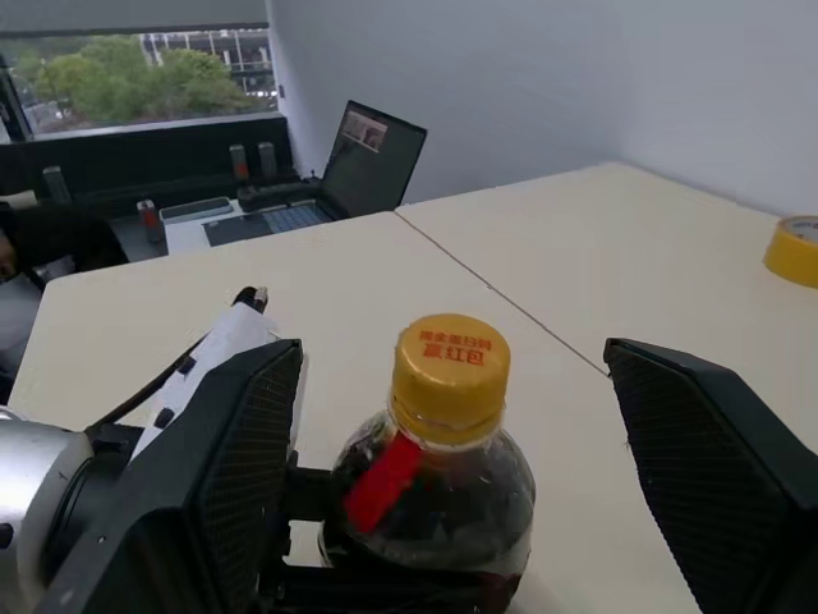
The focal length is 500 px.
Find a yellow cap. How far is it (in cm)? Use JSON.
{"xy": [450, 360], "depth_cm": 10.7}
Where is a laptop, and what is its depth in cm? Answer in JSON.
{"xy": [371, 160], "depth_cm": 91.3}
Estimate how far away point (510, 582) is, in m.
0.148
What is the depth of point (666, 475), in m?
0.081
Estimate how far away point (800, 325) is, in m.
0.397
